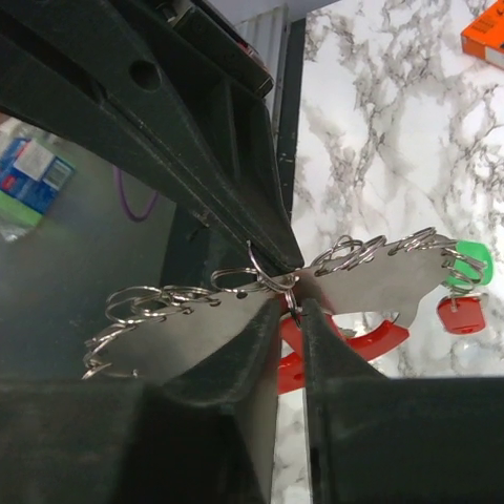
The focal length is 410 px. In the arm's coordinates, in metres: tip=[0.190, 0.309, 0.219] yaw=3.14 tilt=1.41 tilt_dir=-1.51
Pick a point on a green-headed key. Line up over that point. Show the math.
Green-headed key: at (468, 263)
Spot straight below the gripper: (293, 311)
Error right in the picture ≈ 0.063 m
Error up in the picture ≈ 0.023 m
Picture right, in the arm's axes = (cos(yaw), sin(yaw)) = (cos(3.14), sin(3.14)) = (-1.000, 0.002)
Picture up, in the arm's axes = (-sin(yaw), cos(yaw)) = (-0.002, -1.000)
Move = error right × picture right + error up × picture up = 0.063 × (-1.000, 0.002) + 0.023 × (-0.002, -1.000) = (-0.063, -0.023) m
New position = tip + move = (0.190, 0.309) + (-0.063, -0.023) = (0.127, 0.286) m
Length of the move = √((-0.063)² + (-0.023)²) = 0.067 m
Already lined up (within 0.02 m)? 0.067 ≥ 0.02, so no
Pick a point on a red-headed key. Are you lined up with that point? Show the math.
Red-headed key: at (460, 315)
Spot straight below the gripper: (293, 311)
Error right in the picture ≈ 0.056 m
Error up in the picture ≈ 0.013 m
Picture right, in the arm's axes = (cos(yaw), sin(yaw)) = (cos(3.14), sin(3.14)) = (-1.000, 0.002)
Picture up, in the arm's axes = (-sin(yaw), cos(yaw)) = (-0.002, -1.000)
Move = error right × picture right + error up × picture up = 0.056 × (-1.000, 0.002) + 0.013 × (-0.002, -1.000) = (-0.056, -0.013) m
New position = tip + move = (0.190, 0.309) + (-0.056, -0.013) = (0.134, 0.296) m
Length of the move = √((-0.056)² + (-0.013)²) = 0.057 m
Lined up (within 0.02 m)? 0.057 ≥ 0.02, so no
